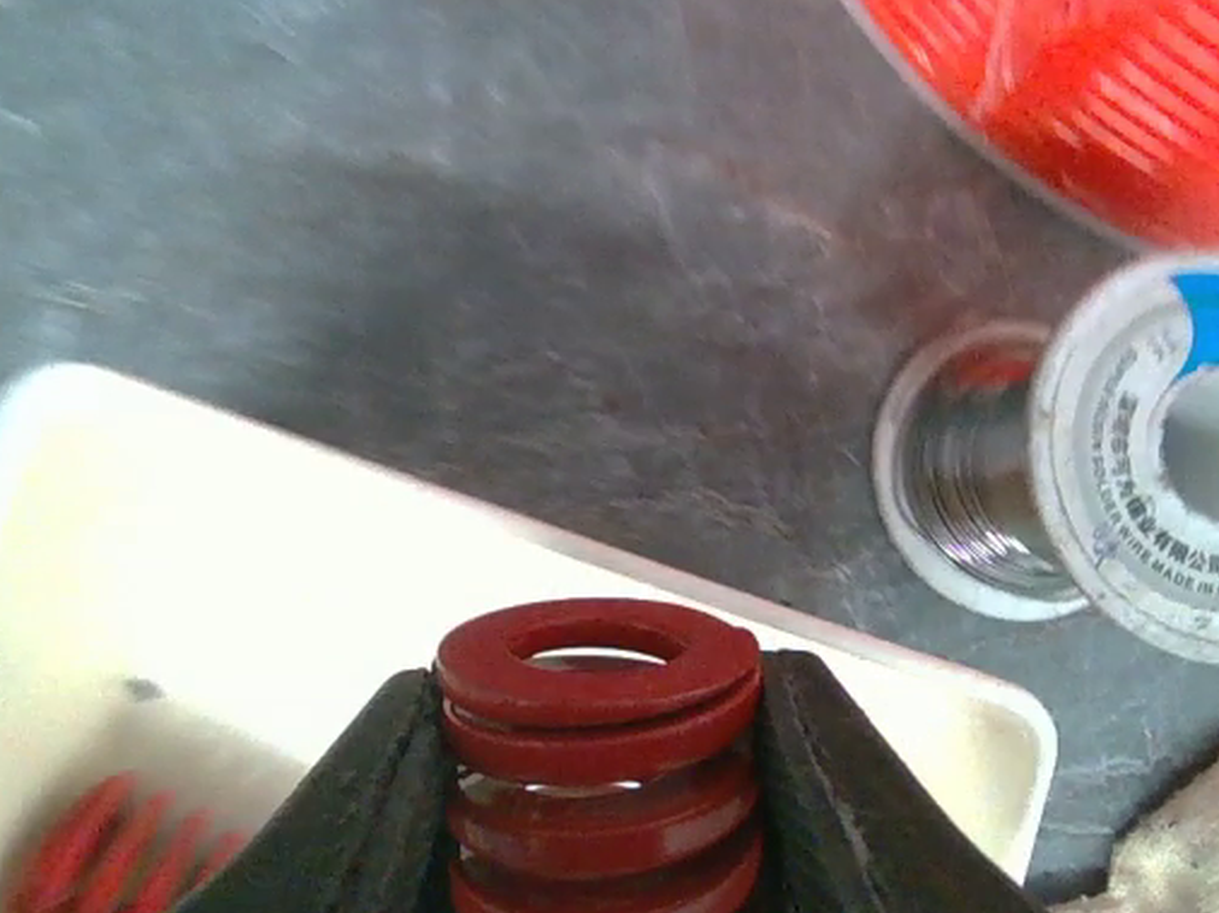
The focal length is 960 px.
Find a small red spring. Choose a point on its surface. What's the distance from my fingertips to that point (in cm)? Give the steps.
Where the fingertips would meet: at (570, 718), depth: about 9.6 cm
Small red spring: at (605, 825), depth: about 7.4 cm
Ahead = object depth - fingertip depth = 7.4 - 9.6 = -2.2 cm
Right of the fingertips: about 0.3 cm
Down from the fingertips: about 0.1 cm
Distance = sqrt(ahead^2 + right^2 + down^2) = sqrt((-2.2)^2 + 0.3^2 + 0.1^2) = 2.2 cm
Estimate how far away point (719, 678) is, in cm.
8.0
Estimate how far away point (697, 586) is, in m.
0.129
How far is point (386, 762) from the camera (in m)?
0.072
